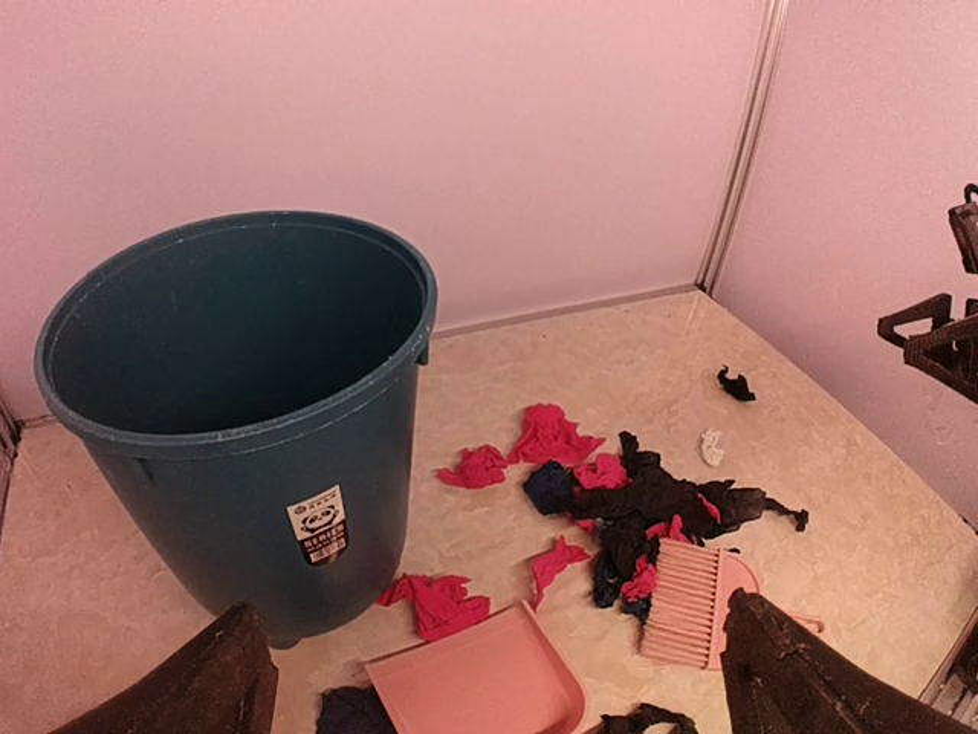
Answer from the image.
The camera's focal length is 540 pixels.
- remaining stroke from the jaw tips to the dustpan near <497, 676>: 173 mm.
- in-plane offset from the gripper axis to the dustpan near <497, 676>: Right by 5 mm, then down by 302 mm.
